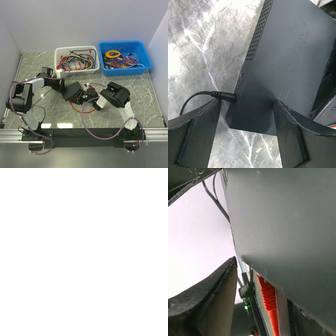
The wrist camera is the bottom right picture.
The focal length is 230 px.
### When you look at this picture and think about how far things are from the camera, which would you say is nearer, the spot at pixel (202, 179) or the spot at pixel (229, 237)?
The spot at pixel (202, 179)

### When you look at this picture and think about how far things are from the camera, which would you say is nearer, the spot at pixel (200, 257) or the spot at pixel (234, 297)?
The spot at pixel (234, 297)

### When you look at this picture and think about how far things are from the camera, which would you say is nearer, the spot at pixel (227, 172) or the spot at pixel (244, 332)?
The spot at pixel (227, 172)

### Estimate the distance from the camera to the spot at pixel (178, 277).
27.8 inches

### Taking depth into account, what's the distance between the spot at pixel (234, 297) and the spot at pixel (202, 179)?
2.9 inches

